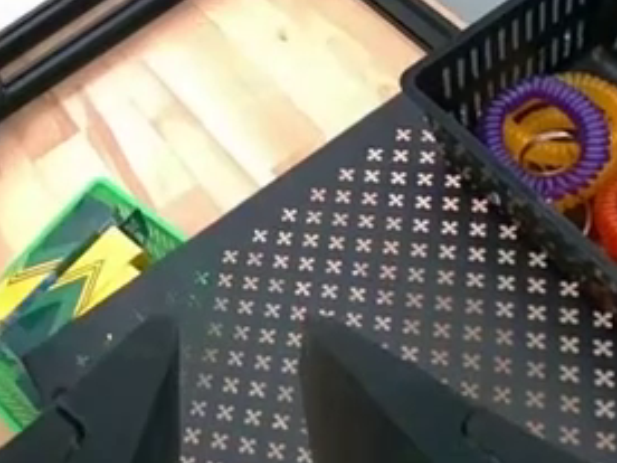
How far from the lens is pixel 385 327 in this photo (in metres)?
0.301

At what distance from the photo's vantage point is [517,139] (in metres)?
0.309

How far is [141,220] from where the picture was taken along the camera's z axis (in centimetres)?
43.7

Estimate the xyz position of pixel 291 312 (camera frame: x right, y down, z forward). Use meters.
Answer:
(-0.008, 0.033, 0.306)

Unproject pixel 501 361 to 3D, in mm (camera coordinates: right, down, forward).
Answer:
(71, 49, 291)

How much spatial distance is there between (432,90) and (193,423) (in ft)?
0.534

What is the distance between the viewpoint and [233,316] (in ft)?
1.005

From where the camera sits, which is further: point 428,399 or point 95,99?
point 95,99

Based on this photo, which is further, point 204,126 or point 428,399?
point 204,126

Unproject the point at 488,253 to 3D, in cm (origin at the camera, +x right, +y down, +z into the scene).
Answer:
(7.0, 0.9, 30.9)

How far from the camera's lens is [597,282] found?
27.2 cm

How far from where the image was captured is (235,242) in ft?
1.061

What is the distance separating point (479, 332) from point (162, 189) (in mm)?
295

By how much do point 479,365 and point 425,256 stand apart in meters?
0.049

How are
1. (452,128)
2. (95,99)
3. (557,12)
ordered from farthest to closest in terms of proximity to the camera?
(95,99) > (557,12) > (452,128)

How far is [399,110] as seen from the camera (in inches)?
13.56

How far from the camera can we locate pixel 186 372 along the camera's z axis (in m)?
0.298

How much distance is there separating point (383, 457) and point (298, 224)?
9.76 inches

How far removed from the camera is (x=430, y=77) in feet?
0.966

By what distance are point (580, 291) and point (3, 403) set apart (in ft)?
1.026

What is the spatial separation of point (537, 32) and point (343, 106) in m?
0.232

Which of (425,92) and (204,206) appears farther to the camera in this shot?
(204,206)

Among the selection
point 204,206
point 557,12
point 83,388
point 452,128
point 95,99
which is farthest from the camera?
point 95,99
